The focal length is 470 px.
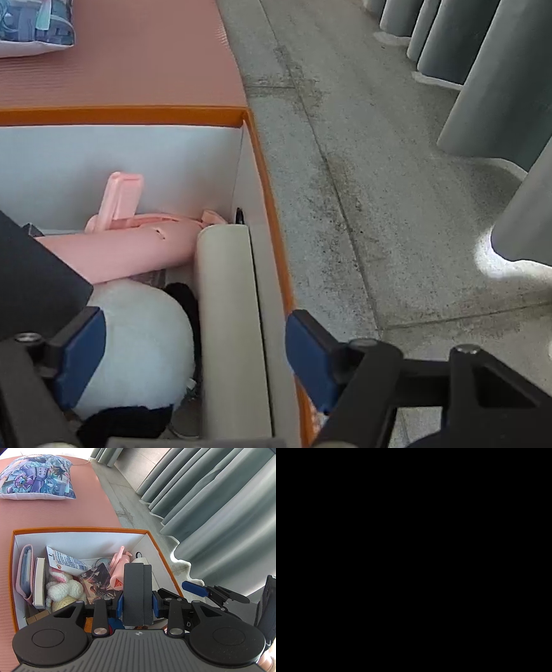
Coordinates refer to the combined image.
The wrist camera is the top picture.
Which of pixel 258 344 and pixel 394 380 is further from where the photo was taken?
pixel 258 344

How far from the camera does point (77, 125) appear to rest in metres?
0.255

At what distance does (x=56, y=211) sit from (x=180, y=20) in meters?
0.362

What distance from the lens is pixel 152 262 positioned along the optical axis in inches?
10.57

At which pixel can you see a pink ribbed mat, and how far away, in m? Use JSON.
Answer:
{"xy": [78, 82], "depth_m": 0.448}

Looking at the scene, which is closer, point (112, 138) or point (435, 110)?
point (112, 138)

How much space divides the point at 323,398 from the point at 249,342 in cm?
13.7

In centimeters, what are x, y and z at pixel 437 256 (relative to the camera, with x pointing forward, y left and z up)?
(39.6, -14.0, -2.8)

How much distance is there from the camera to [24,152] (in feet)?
0.859

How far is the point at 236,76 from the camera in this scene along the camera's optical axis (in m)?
0.498

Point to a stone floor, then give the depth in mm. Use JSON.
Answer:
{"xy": [365, 158], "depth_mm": 461}

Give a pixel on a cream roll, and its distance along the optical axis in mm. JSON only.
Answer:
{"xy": [231, 318], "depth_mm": 245}

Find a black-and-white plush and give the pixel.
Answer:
[136, 349]

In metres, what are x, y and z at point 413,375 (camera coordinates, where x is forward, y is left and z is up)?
(0.086, -0.027, -0.029)

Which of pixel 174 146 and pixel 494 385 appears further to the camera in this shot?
pixel 174 146

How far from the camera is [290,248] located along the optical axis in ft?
1.221

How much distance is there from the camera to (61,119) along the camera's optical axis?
249 mm

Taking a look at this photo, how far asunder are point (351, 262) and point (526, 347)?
6.71 inches

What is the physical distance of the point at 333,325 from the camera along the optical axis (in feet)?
1.101

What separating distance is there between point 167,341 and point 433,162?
0.353 meters

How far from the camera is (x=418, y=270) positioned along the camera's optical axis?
0.383 meters
